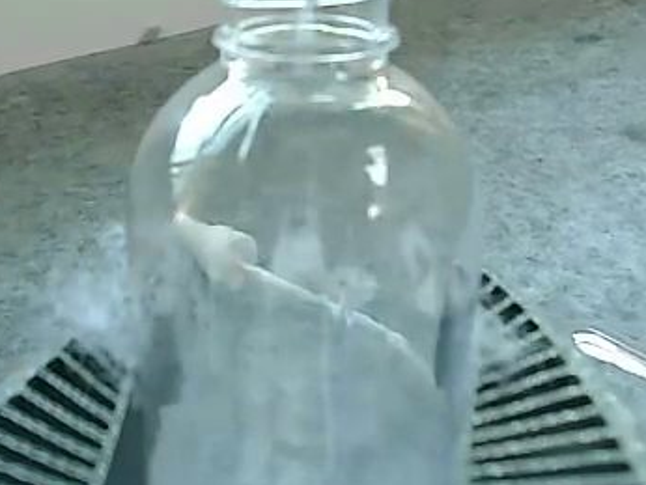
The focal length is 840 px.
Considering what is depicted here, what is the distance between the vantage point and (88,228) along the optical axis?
0.335 m

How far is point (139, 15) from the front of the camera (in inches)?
18.26

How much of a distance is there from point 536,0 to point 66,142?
1.022ft

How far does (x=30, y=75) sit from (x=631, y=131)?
0.995 feet

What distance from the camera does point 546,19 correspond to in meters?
0.511

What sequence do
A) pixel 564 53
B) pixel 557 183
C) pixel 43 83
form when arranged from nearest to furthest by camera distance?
pixel 557 183 → pixel 43 83 → pixel 564 53

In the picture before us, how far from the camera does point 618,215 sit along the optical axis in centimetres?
35.6

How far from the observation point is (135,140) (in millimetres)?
387

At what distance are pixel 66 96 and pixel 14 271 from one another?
139 mm

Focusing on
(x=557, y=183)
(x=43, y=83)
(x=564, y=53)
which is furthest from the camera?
(x=564, y=53)

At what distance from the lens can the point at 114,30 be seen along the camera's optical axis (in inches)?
18.11

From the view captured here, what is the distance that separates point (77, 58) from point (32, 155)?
9.9 cm

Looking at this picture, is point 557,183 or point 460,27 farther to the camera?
point 460,27

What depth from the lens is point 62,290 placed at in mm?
305

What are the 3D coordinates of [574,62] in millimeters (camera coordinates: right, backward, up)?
(135, -467, 98)

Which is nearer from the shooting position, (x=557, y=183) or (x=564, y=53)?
(x=557, y=183)

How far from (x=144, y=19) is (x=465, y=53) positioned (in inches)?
7.17

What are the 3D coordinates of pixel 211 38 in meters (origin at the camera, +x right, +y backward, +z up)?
(-0.064, -0.477, 0.118)

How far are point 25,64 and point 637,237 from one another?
313 millimetres

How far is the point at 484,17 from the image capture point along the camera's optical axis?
0.510m

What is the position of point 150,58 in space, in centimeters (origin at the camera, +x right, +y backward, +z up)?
(-9.5, -45.4, 10.2)

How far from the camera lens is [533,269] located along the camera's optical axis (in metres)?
0.326
